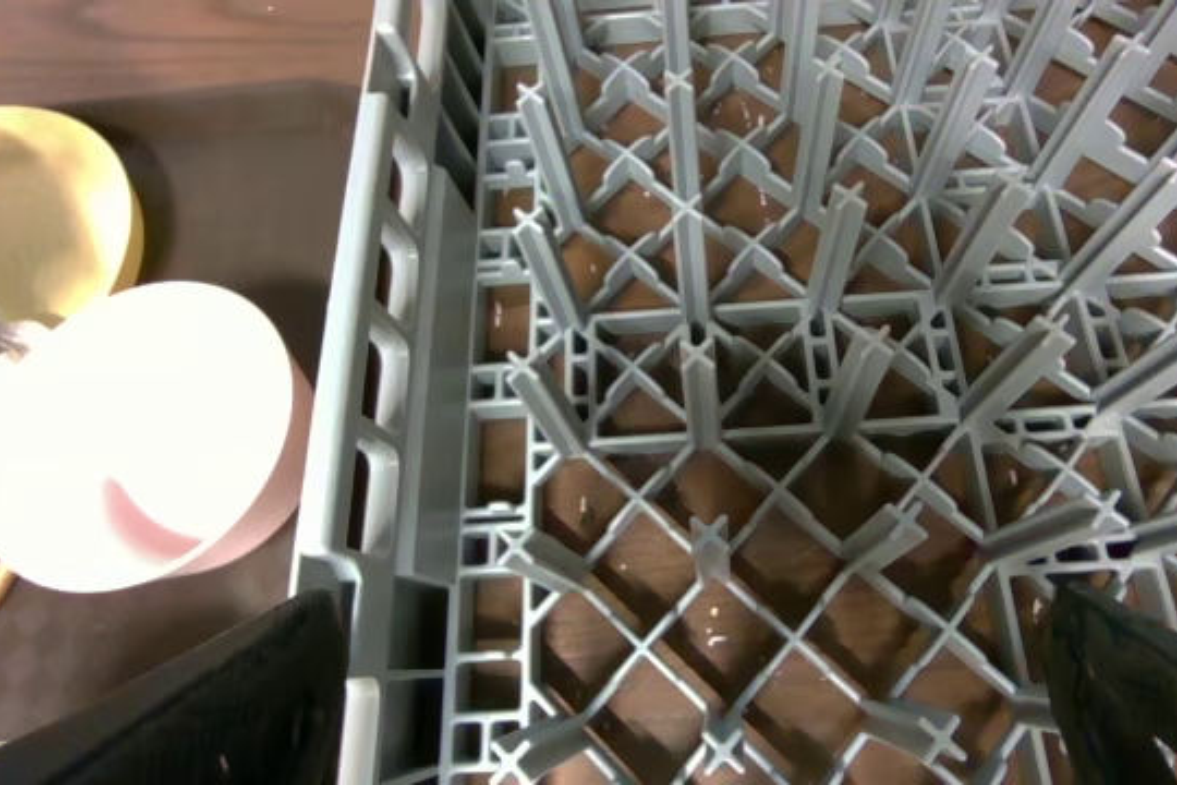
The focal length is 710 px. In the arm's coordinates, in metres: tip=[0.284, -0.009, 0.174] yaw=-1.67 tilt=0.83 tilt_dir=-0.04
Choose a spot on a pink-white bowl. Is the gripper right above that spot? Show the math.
Pink-white bowl: at (131, 439)
Spot straight below the gripper: (714, 675)
Error right in the picture ~ -0.244 m
Error up in the picture ~ 0.091 m
Picture right, in the arm's axes = (cos(yaw), sin(yaw)) = (cos(-1.67), sin(-1.67)) = (-0.099, -0.995)
Picture up, in the arm's axes = (-sin(yaw), cos(yaw)) = (0.995, -0.099)
Move = error right * picture right + error up * picture up = -0.244 * (-0.099, -0.995) + 0.091 * (0.995, -0.099) = (0.115, 0.234) m
Target = tip + move = (0.284, -0.009) + (0.115, 0.234) = (0.399, 0.225) m
Distance to move = sqrt(0.115**2 + 0.234**2) = 0.261 m
Lined up (within 0.02 m)? 0.261 >= 0.02, so no
